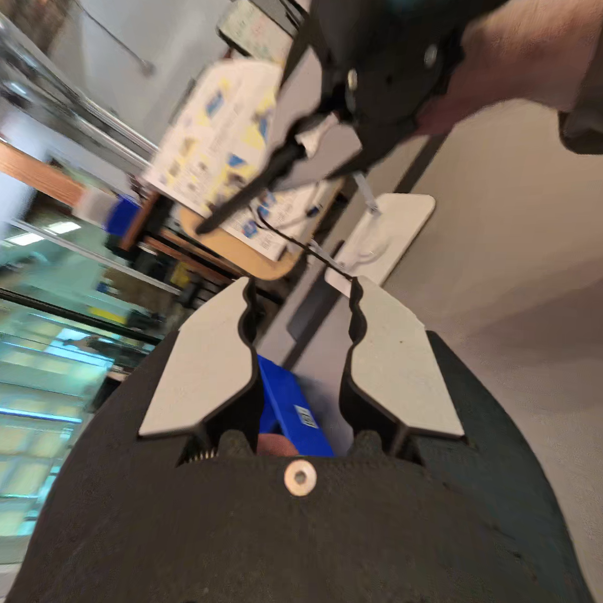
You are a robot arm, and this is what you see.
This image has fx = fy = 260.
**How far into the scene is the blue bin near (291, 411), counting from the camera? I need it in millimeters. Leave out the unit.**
400

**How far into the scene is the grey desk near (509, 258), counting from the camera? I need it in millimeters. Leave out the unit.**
312

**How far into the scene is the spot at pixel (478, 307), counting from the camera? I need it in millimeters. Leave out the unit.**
316

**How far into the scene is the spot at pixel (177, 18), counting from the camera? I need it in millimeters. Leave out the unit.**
3281

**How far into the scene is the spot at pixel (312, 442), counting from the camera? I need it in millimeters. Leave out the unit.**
365

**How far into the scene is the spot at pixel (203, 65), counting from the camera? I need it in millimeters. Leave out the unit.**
3537

